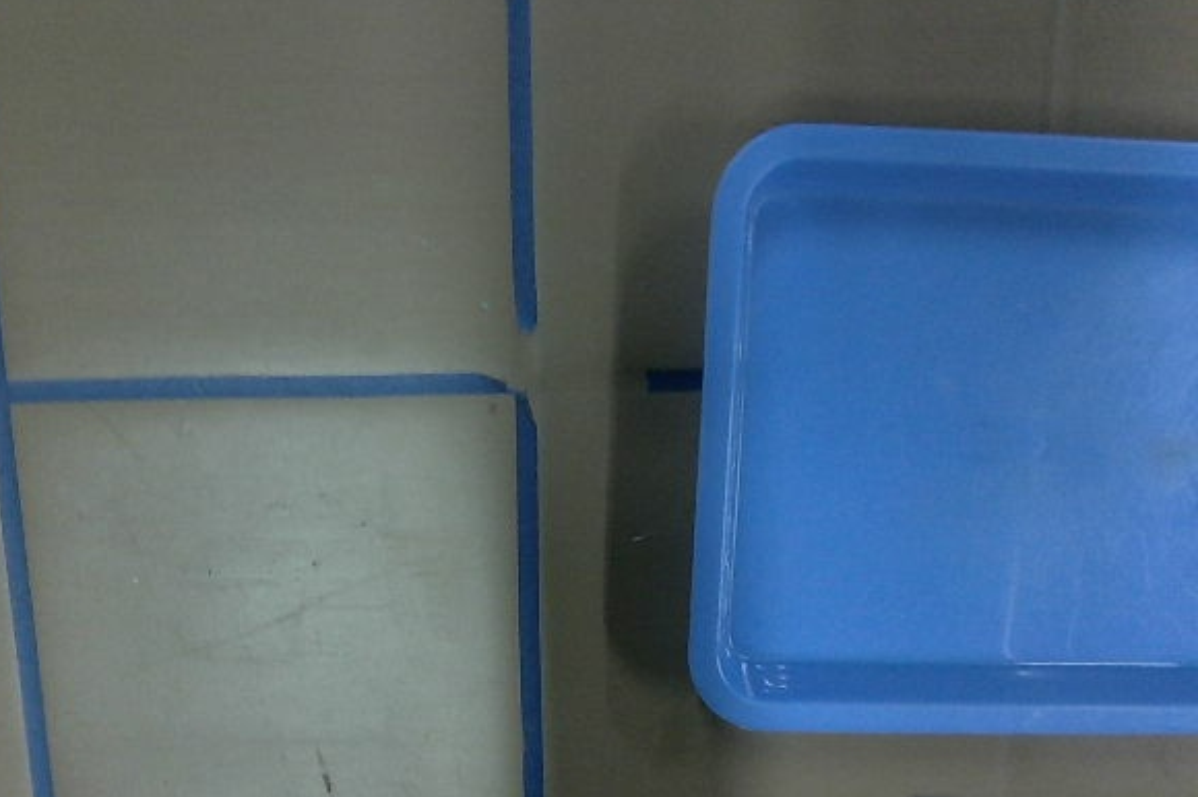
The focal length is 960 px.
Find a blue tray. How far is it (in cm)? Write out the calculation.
Pixel: (947, 488)
Edges: (943, 133), (943, 731)
Size in the image = 731 - 133 = 598 px
Actual size ≈ 26.8 cm
Depth = focal length · actual size / size in the image = 960 · 26.8 / 598 = 43.0 cm
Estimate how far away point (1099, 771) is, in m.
0.488
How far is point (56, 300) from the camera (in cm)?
43.0
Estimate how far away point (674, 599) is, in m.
0.464
